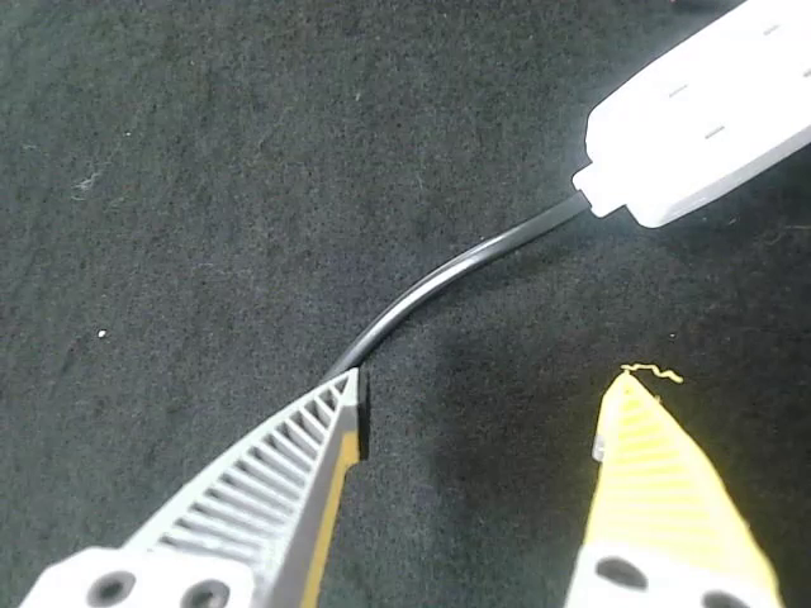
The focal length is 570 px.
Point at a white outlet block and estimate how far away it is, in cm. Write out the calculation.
Position in the image: (710, 113)
Edges: (666, 52), (747, 180)
Span in the image = √((747 − 666)² + (180 − 52)²) = 151 px
Physical span ≈ 3.2 cm
Depth = focal length × physical span ÷ span in the image = 570 × 3.2 ÷ 151 = 12.1 cm
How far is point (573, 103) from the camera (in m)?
0.15
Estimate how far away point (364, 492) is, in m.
0.14
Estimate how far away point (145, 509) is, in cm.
16.2
